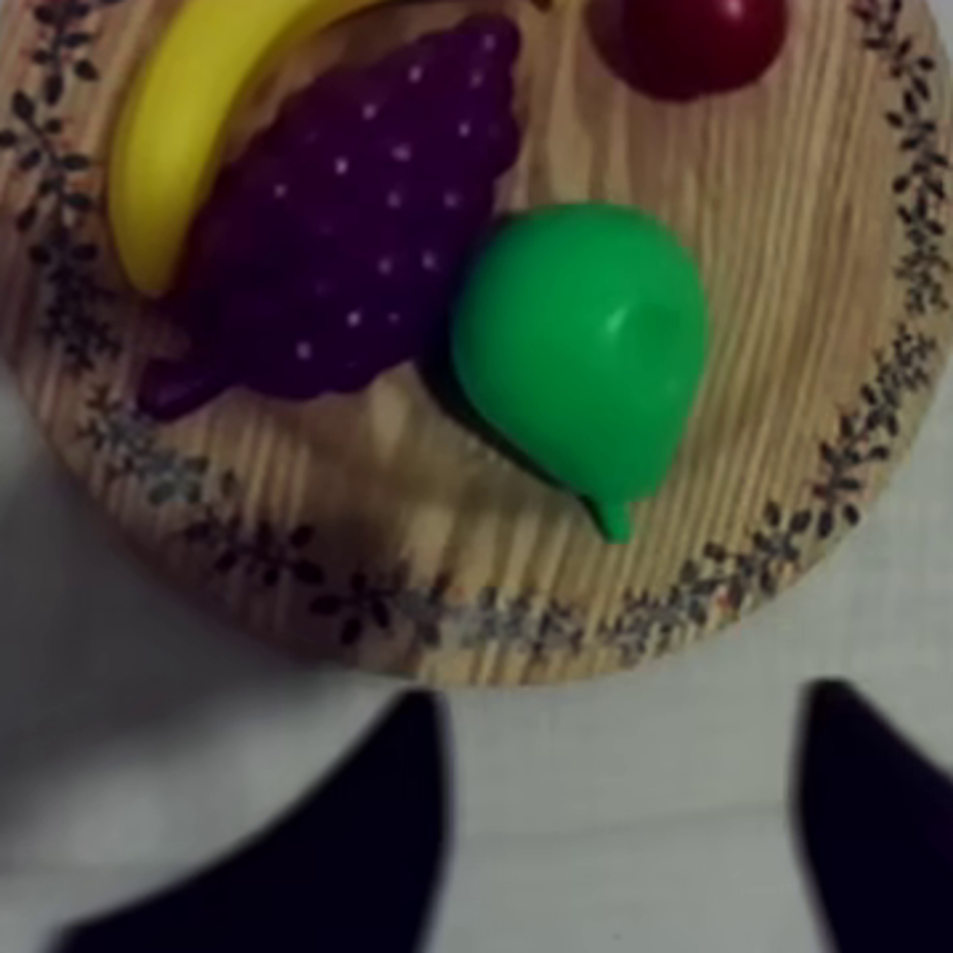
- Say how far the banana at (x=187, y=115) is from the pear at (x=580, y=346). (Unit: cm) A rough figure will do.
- About 12 cm apart.
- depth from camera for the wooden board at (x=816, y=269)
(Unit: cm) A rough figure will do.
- Close to 34 cm.
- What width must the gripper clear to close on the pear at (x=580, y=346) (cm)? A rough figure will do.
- Around 7 cm across.
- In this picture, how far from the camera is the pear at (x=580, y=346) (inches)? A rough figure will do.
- Maybe 10 in.
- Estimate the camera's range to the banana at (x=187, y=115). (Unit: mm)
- About 229 mm.
